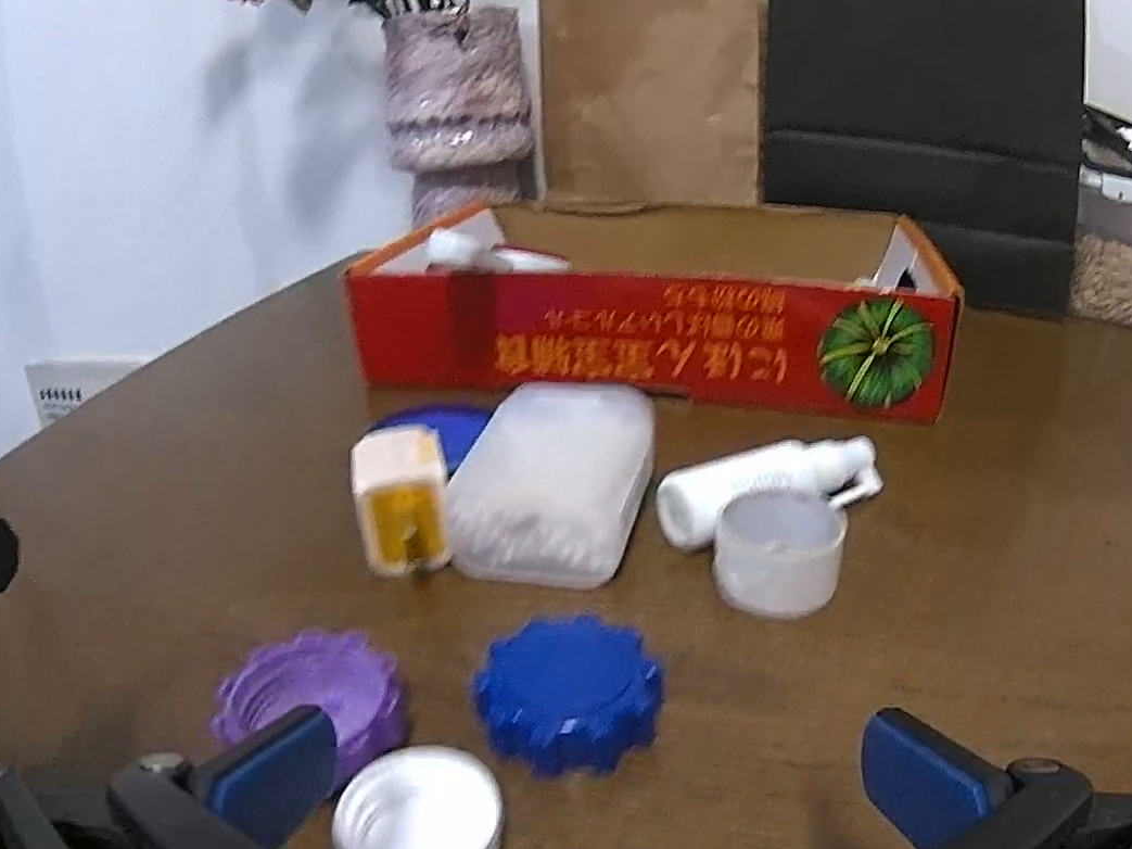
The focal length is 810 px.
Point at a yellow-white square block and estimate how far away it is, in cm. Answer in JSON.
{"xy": [401, 504], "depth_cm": 28.6}
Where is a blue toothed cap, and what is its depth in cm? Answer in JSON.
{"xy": [567, 695], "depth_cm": 22.1}
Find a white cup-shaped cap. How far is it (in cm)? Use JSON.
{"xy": [780, 553], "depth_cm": 26.4}
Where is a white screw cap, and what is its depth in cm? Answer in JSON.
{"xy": [419, 826], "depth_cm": 18.4}
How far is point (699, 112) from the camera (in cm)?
62.3
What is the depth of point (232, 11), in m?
0.739
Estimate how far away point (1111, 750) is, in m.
0.209
